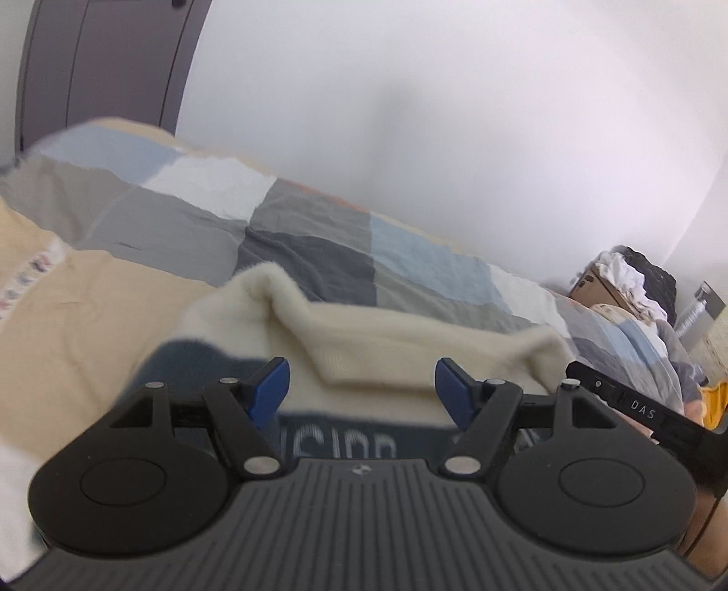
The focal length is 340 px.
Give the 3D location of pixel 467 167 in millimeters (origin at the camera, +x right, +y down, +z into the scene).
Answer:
(313, -375, 992)

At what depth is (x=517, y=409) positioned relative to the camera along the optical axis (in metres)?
0.09

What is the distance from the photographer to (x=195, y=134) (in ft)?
3.07

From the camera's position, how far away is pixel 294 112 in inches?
35.68

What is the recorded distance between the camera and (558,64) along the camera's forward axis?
75.0 cm

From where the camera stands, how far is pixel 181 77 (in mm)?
815

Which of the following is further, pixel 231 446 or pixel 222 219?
pixel 222 219

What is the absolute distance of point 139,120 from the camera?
2.910 feet

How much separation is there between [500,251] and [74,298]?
1.21m

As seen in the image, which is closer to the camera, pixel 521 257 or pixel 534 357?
pixel 534 357

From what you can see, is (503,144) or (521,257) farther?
(521,257)

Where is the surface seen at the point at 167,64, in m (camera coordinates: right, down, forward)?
(-0.636, -0.712, 0.779)

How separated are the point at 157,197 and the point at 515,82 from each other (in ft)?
3.16

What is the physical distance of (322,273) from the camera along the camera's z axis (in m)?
0.43

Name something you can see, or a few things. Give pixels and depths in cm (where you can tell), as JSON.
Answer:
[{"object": "cream sweater", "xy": [386, 345]}, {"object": "bed", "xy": [114, 318], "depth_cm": 25.6}]

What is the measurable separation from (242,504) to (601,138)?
1277mm

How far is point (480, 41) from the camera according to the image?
0.74 m

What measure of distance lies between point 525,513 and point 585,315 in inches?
33.65
